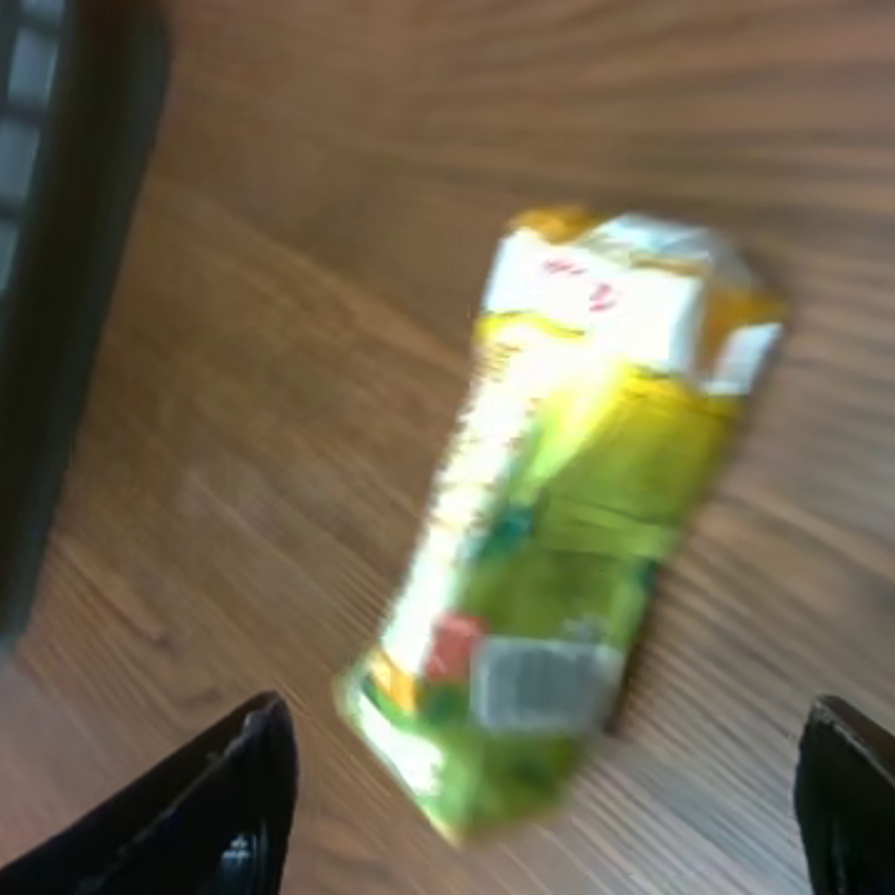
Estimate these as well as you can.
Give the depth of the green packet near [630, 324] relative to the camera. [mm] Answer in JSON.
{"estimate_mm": 152}
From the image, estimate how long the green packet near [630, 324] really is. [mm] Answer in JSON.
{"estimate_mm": 128}
